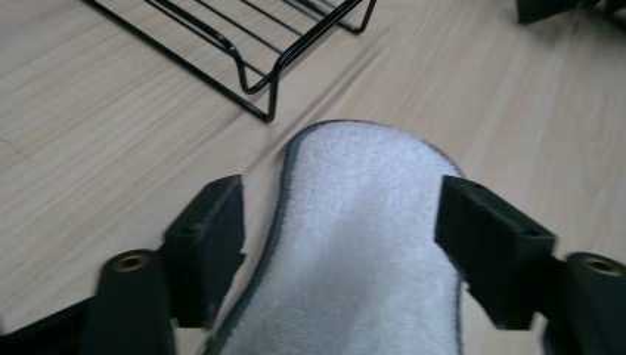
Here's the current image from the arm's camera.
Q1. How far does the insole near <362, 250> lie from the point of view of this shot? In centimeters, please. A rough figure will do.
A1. 15 cm

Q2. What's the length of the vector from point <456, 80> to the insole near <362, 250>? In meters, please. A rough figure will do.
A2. 0.15 m

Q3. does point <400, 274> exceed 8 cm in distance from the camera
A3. Yes

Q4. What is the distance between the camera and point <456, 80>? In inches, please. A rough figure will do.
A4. 9 in

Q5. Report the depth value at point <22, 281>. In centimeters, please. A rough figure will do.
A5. 12 cm

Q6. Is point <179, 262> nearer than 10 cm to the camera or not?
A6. Yes

